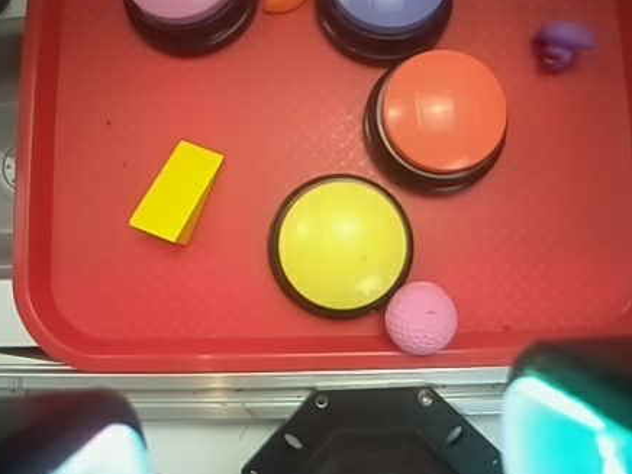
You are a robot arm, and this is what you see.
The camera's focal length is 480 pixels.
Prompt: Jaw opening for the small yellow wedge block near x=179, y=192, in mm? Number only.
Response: 33

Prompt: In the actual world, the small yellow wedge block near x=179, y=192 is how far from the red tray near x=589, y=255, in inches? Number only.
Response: 10.1

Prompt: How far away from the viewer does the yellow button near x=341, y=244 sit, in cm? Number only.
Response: 26.4

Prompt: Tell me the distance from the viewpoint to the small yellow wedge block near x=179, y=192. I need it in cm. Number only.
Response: 28.2

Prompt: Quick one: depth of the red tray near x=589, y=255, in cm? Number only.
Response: 29.7

